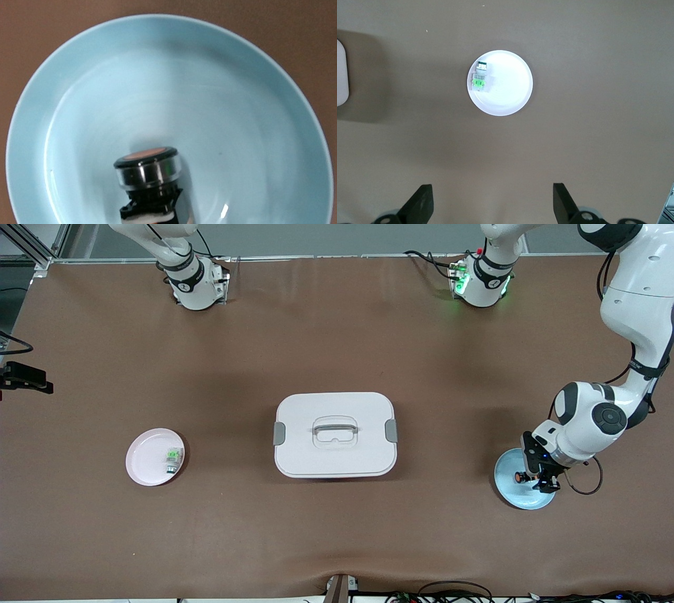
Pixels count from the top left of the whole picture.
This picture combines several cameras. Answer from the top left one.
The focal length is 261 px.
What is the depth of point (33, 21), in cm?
16.1
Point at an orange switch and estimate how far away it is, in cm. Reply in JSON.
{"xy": [153, 215], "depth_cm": 12.3}
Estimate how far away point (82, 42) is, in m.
0.138
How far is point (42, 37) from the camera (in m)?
0.162
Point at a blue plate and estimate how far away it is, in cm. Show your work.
Pixel: (262, 118)
Edges: (6, 160), (330, 160)
Apparent span = 330 − 6 = 324 px
Physical span ≈ 18.2 cm
Distance from the camera = focal length × physical span / apparent span = 261 × 18.2 / 324 = 14.7 cm
